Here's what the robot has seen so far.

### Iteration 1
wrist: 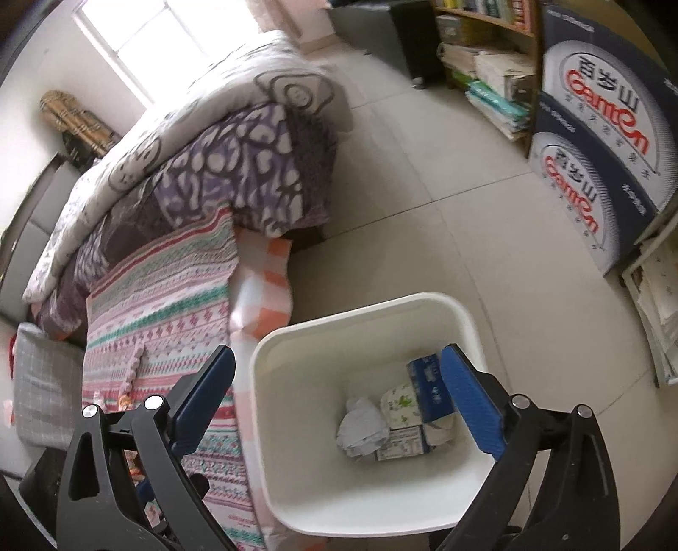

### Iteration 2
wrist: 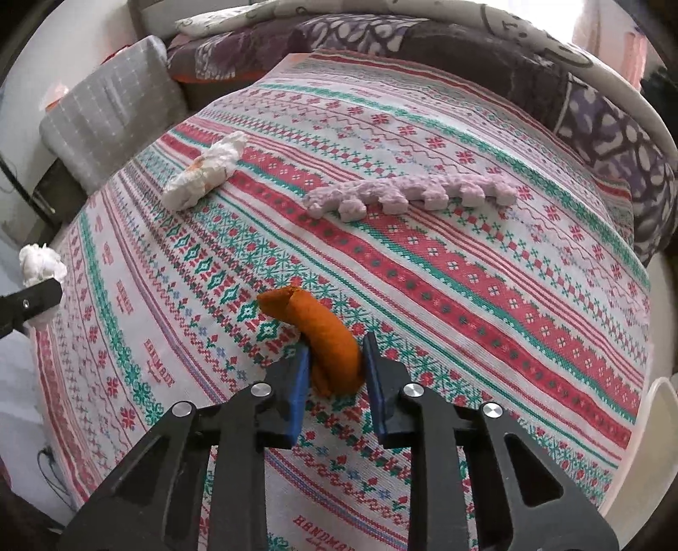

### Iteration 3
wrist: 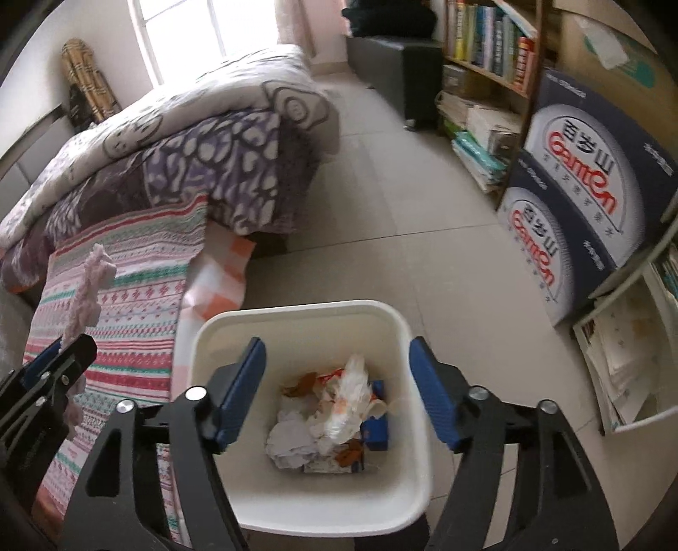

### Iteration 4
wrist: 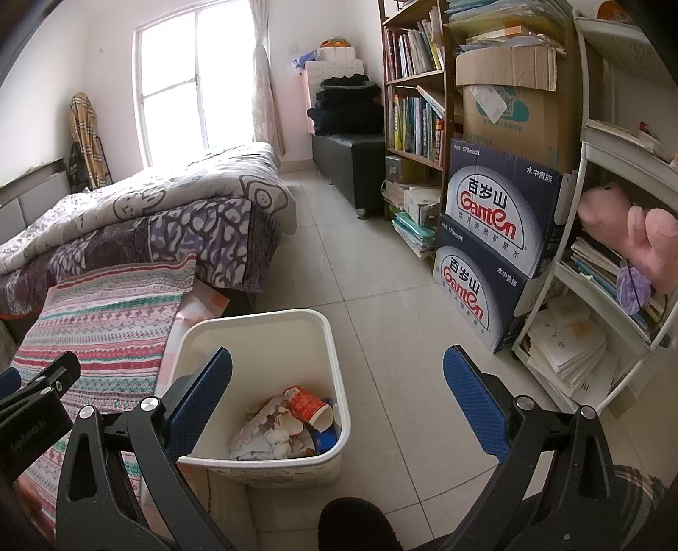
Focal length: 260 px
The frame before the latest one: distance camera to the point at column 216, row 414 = 0.07 metres.
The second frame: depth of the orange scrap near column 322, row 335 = 0.11 metres.
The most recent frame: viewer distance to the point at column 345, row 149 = 1.16 metres.
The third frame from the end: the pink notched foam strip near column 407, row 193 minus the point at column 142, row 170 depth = -0.07 metres.
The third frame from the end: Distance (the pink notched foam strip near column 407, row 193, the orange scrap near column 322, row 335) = 0.11 metres.
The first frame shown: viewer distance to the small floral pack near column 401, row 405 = 0.39 metres.
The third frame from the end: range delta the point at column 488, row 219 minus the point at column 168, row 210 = -0.03 metres.
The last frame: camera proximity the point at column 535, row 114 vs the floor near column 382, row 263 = The point at column 535, row 114.
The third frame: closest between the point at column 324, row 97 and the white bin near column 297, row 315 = The white bin near column 297, row 315.
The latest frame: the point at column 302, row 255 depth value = 1.03 metres.
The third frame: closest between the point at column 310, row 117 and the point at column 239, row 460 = The point at column 239, row 460.
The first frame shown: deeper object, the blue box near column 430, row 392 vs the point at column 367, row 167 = The point at column 367, row 167.
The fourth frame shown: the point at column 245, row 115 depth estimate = 2.08 metres.
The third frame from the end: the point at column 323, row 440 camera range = 0.11 metres.
